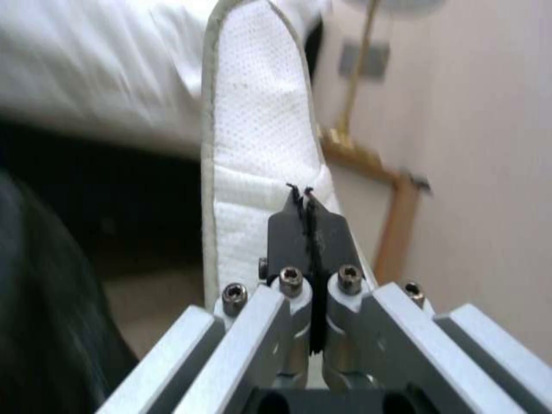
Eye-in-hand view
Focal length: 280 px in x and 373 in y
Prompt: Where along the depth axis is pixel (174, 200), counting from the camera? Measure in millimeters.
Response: ~751 millimeters.

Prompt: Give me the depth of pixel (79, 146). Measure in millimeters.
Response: ~526 millimeters.

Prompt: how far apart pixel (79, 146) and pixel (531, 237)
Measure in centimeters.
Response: ~107.5 centimeters.

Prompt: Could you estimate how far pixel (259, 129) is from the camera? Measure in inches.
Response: ~7.2 inches.

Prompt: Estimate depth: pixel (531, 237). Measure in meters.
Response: ~0.728 meters.

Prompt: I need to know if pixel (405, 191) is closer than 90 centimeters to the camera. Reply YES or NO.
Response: YES.

